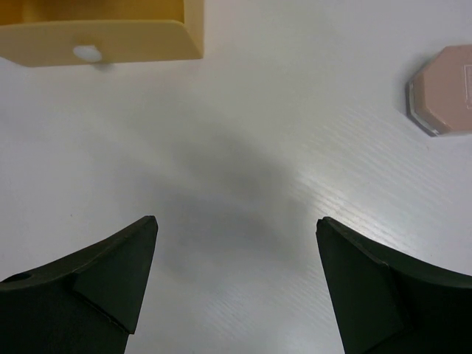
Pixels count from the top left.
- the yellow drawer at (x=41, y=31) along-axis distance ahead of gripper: 14.3 centimetres
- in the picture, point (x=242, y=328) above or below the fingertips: below
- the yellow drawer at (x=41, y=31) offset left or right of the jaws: 14.4 centimetres left
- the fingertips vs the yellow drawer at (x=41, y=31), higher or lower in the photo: lower
